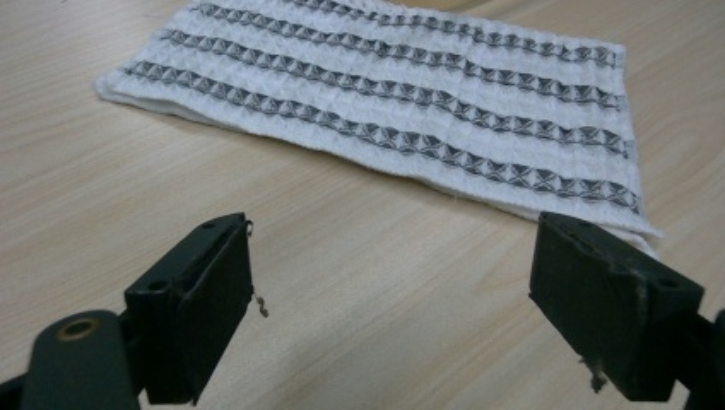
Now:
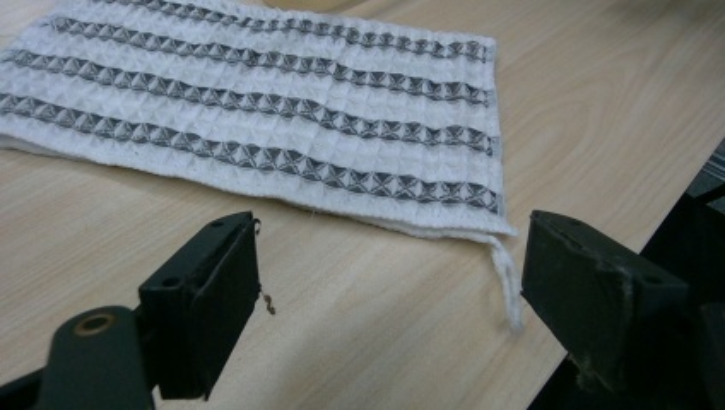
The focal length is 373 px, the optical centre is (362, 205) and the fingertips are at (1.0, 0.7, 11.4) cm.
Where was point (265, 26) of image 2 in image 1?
[392, 21]
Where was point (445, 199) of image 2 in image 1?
[585, 195]
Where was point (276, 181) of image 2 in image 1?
[418, 163]
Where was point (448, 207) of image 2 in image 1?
[590, 203]
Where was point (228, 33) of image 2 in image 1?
[357, 25]
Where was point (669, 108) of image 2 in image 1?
out of view
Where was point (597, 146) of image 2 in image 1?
out of view
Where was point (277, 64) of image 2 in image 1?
[407, 56]
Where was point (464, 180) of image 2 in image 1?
[604, 178]
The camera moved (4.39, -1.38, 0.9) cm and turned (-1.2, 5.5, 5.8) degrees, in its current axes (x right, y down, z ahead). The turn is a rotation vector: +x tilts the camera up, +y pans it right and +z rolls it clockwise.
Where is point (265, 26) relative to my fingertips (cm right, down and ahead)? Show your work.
Match in image 1: (392, 21)
Lens distortion: small
With the camera's turn undone = (392, 21) rotated by (1.2, -5.5, -5.8) degrees = (337, 11)
Disparity in x = 337 − 265 = 72 px
Pixels from centre = 337 − 362 = -25 px
Depth = (focal length × move right − pixels from centre × move ahead) ÷ disparity = (373 × 4.39 − (-25) × 0.9) ÷ 72 = (1637.47 − (-22.5)) ÷ 72 = 1659.97 ÷ 72 = 23.1 cm
Right of the camera = (x − centre x) × depth ÷ focal length = (265 − 362) × 23.1 ÷ 373 = -6.0 cm
Down from the camera = (y − centre y) × depth ÷ focal length = (26 − 205) × 23.1 ÷ 373 = -11.1 cm
Offset = (right, down, depth) − fingertips = (-6.0, -11.1, 23.1) − (1.0, 0.7, 11.4) = (-7.0, -11.8, 11.7) cm
Would the fingertips close on that exact spot? no
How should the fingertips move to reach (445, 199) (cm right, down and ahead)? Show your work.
Match in image 1: (585, 195)
Lens distortion: small
With the camera's turn undone = (585, 195) rotated by (1.2, -5.5, -5.8) degrees = (537, 168)
Disparity in x = 537 − 445 = 92 px
Pixels from centre = 537 − 362 = 175 px
Depth = (focal length × move right − pixels from centre × move ahead) ÷ disparity = (373 × 4.39 − 175 × 0.9) ÷ 92 = (1637.47 − 157.5) ÷ 92 = 1479.97 ÷ 92 = 16.1 cm
Right of the camera = (x − centre x) × depth ÷ focal length = (445 − 362) × 16.1 ÷ 373 = 3.6 cm
Down from the camera = (y − centre y) × depth ÷ focal length = (199 − 205) × 16.1 ÷ 373 = -0.3 cm
Offset = (right, down, depth) − fingertips = (3.6, -0.3, 16.1) − (1.0, 0.7, 11.4) = (2.6, -1.0, 4.7) cm
Would the fingertips close on that exact spot? no
